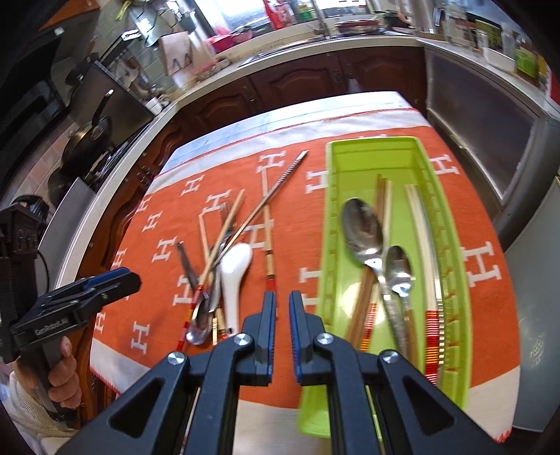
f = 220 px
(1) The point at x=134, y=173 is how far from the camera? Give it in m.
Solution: Roughly 0.557 metres from the viewpoint.
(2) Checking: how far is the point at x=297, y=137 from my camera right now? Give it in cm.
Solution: 35.8 centimetres, roughly.
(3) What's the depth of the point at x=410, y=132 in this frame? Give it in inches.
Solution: 10.9 inches.
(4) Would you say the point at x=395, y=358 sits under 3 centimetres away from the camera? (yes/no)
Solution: No
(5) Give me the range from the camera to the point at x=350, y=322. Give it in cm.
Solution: 17.1 centimetres.
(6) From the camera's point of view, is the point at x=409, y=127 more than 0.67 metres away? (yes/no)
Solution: No
